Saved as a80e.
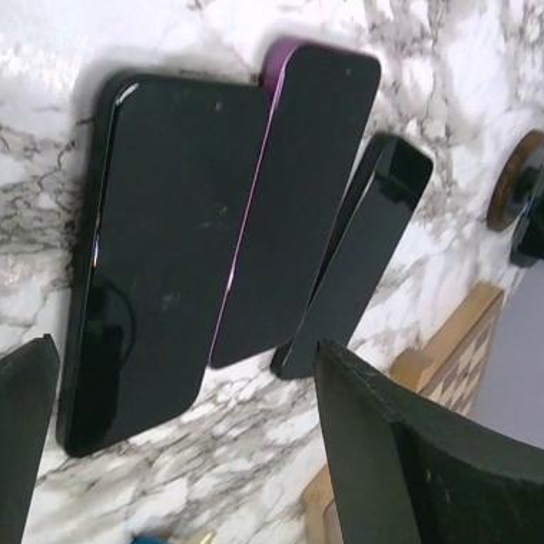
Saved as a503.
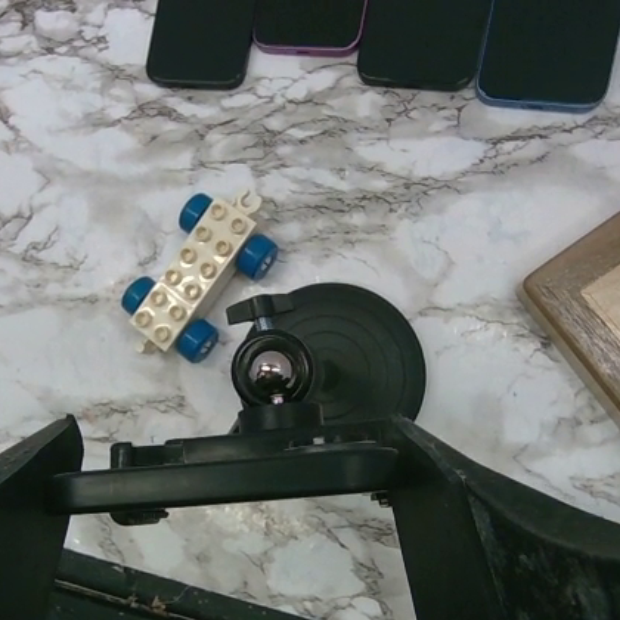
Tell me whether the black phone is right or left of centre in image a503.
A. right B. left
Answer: A. right
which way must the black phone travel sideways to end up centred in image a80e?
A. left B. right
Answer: B. right
